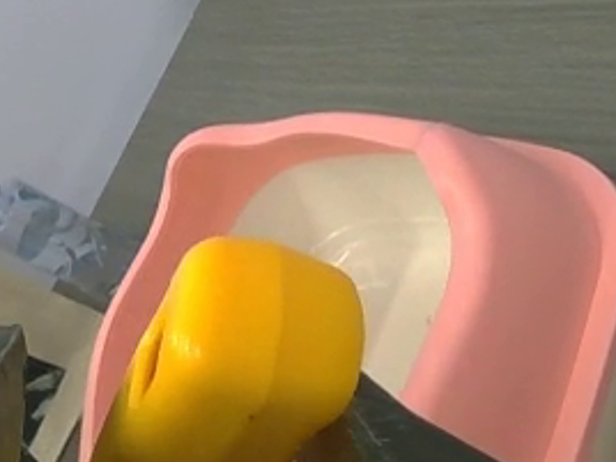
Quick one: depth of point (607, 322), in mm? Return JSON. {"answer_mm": 373}
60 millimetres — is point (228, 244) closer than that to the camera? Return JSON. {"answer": false}
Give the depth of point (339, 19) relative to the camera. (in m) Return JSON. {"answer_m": 0.739}
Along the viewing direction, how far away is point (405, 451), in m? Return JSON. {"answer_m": 0.095}
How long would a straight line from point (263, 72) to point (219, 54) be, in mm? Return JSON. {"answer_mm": 85}
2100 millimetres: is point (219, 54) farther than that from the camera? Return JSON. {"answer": false}
